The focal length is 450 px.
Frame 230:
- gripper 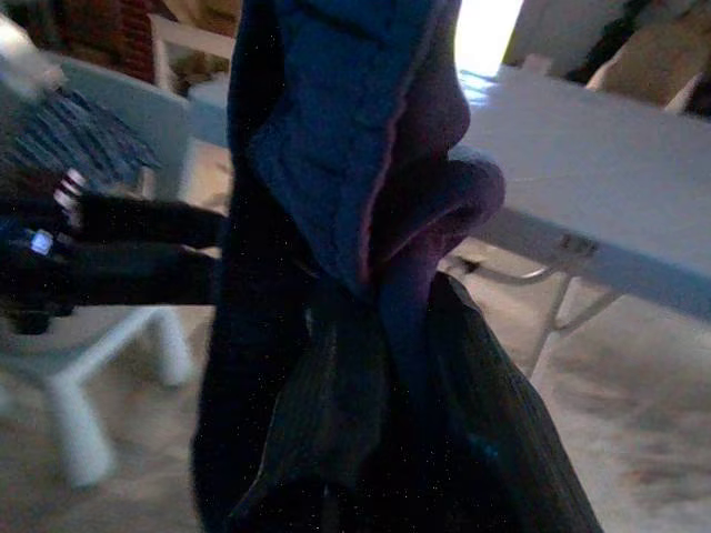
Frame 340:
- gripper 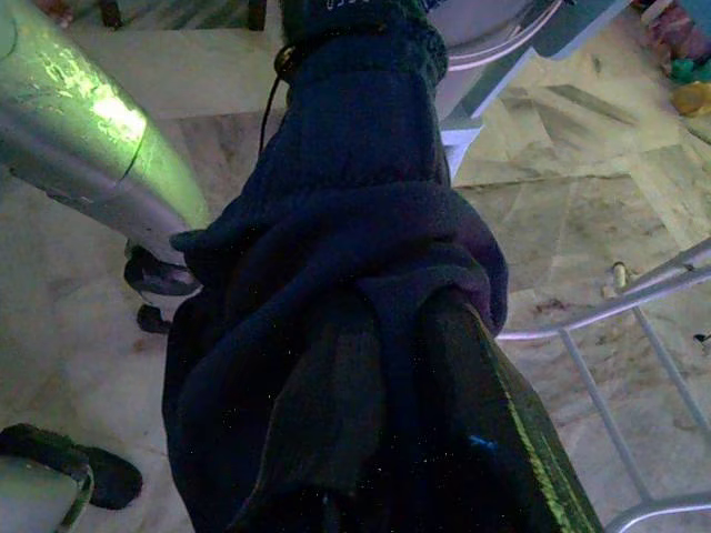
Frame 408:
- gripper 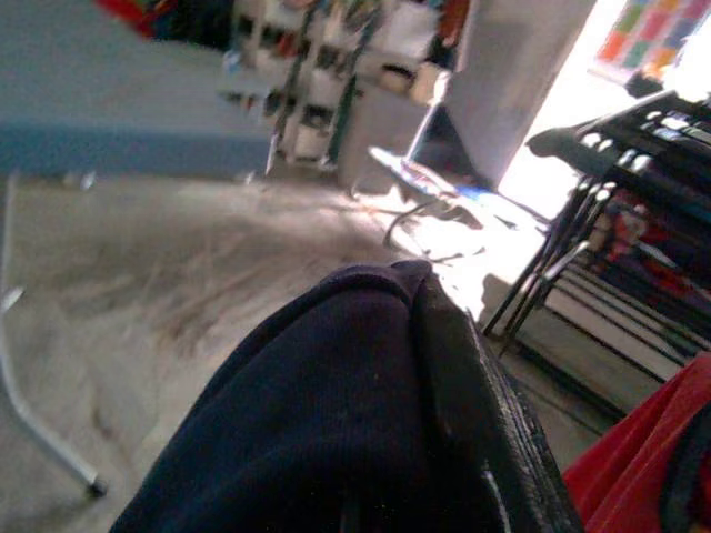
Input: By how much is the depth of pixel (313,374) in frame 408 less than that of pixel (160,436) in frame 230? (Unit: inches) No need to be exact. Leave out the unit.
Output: 34
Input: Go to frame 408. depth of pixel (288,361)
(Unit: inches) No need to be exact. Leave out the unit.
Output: 3
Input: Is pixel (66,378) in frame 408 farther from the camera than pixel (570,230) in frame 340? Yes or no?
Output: No
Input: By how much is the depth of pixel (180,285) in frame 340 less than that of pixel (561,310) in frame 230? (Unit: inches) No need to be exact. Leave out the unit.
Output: 13
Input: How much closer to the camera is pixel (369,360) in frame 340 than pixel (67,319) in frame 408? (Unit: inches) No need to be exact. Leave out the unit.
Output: 39
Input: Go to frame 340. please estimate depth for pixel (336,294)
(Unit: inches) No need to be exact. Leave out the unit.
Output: 3
